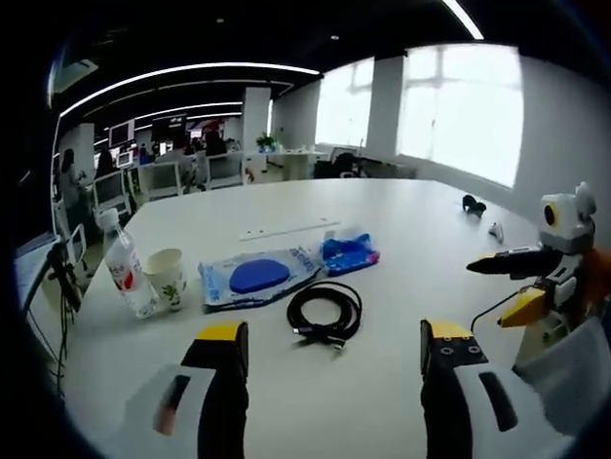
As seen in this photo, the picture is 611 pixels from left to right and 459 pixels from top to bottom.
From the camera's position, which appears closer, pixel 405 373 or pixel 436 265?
pixel 405 373

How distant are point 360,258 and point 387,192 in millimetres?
727

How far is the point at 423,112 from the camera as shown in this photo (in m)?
2.14

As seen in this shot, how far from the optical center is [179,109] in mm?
4197

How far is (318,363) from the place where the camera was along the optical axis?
215 millimetres

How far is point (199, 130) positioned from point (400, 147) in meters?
5.43

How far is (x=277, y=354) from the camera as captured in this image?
227mm

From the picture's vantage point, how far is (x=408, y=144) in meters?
2.52

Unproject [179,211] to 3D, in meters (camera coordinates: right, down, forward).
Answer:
(-0.487, -0.070, 0.688)

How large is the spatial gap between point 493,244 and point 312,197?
755 millimetres

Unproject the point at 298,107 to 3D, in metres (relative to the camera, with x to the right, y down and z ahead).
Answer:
(-0.260, -3.279, 4.880)

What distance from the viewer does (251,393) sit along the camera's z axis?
0.17 metres

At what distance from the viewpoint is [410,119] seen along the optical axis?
92.99 inches

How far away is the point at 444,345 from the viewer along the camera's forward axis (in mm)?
68

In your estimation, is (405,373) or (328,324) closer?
(405,373)

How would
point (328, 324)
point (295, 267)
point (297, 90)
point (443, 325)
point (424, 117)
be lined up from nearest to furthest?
point (443, 325), point (328, 324), point (295, 267), point (424, 117), point (297, 90)

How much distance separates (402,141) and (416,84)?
949 mm

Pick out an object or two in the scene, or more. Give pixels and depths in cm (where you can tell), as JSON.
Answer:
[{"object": "clear plastic bottle", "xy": [126, 271]}, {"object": "thin white strip", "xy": [287, 228], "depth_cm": 56.9}, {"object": "blue disc", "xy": [257, 277], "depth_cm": 35.1}, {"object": "large white table", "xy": [405, 288], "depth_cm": 34.2}, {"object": "smaller blue packet", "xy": [349, 253], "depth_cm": 43.0}, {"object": "paper cup", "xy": [168, 279], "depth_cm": 24.8}]
